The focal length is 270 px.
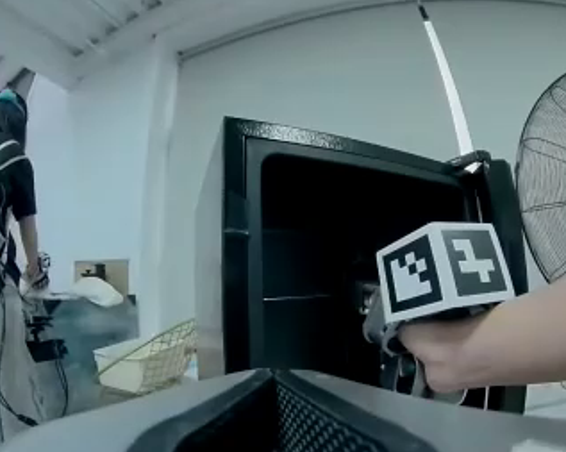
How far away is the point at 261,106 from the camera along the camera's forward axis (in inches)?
61.27

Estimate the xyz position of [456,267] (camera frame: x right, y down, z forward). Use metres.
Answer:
(0.129, 0.029, 0.182)

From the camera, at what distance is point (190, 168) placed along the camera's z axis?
161.8cm

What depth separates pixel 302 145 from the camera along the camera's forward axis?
0.857 feet

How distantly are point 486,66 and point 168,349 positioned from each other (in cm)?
215.5

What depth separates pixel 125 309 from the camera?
1.22m

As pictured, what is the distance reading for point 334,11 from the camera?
5.016ft

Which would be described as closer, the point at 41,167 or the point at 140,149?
the point at 140,149

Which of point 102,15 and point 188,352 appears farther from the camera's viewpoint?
point 102,15

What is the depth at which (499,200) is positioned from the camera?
32.4cm

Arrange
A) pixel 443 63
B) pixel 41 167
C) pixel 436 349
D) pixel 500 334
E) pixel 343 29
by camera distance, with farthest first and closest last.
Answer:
1. pixel 41 167
2. pixel 343 29
3. pixel 443 63
4. pixel 436 349
5. pixel 500 334

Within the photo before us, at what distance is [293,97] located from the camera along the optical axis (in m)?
1.51

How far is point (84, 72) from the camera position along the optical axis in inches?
76.03

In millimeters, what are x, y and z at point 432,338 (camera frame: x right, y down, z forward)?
(127, 93, 201)

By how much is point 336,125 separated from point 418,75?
56.0 cm

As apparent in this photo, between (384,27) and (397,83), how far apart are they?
441 millimetres

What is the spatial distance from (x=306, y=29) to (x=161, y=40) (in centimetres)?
107.2

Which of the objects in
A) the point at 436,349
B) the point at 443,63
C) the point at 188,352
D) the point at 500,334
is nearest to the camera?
the point at 500,334

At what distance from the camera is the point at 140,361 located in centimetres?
80.8

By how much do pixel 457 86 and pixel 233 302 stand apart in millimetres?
1670

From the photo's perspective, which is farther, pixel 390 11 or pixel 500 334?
pixel 390 11

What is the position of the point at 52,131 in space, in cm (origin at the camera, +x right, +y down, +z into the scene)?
(-209.9, -90.7, 193.3)

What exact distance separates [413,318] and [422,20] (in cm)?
194.5
